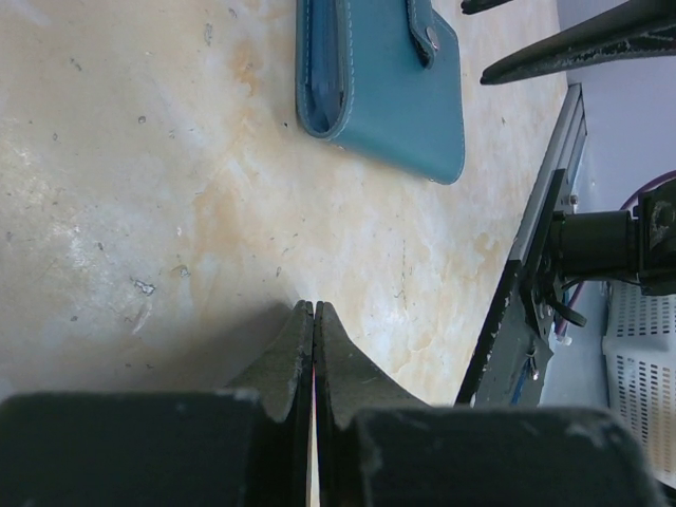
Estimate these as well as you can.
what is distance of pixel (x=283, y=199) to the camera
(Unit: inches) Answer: Roughly 5.8 inches.
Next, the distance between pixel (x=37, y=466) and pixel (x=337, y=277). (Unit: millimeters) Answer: I get 143 millimeters.
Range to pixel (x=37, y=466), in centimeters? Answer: Looks like 2.9 centimeters.
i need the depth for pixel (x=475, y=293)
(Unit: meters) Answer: Pixel (x=475, y=293) sits about 0.292 meters away.
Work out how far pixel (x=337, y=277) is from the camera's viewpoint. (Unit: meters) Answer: Roughly 0.171 meters.
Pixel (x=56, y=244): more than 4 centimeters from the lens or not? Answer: Yes.
